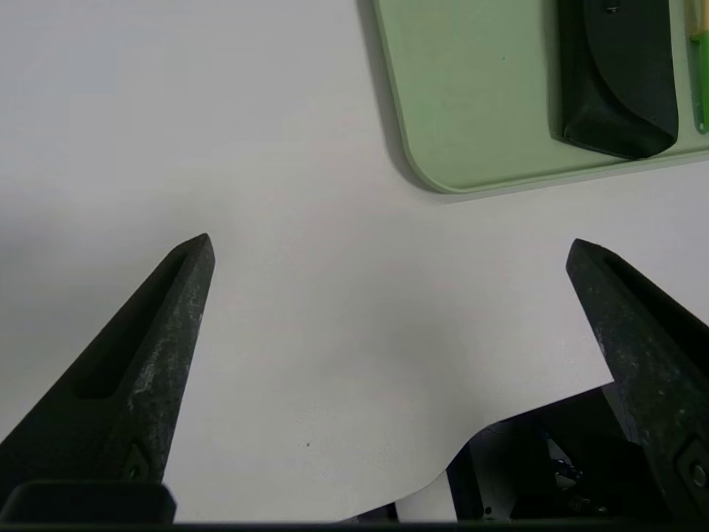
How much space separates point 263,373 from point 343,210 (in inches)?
4.02

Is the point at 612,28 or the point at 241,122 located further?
the point at 612,28

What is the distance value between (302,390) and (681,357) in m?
0.205

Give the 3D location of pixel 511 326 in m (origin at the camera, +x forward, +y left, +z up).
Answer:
(0.304, -0.100, -0.039)

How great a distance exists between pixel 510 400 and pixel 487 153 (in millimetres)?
158

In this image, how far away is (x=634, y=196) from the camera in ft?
1.117

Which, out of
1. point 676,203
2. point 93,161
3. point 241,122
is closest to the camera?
point 93,161

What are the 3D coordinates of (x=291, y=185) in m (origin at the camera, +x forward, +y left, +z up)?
(0.270, 0.036, 0.045)

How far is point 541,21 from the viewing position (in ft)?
1.073

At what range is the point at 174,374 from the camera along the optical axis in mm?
96

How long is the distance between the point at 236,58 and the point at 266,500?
24.3 centimetres

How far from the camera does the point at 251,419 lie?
0.253 m

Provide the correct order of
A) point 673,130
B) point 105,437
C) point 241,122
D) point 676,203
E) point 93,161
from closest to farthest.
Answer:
point 105,437 < point 93,161 < point 241,122 < point 673,130 < point 676,203

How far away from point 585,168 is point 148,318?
12.45 inches

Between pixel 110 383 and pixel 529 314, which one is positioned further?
pixel 529 314

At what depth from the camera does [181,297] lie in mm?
100

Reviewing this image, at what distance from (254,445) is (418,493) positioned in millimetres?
102

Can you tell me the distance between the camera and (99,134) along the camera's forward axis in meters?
0.243

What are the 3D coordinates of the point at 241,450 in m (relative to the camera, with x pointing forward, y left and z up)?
(0.250, 0.060, -0.097)

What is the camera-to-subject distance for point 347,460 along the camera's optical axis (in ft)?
0.873

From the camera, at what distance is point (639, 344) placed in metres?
0.094

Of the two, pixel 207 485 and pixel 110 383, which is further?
pixel 207 485

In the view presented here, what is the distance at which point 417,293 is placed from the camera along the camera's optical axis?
286mm
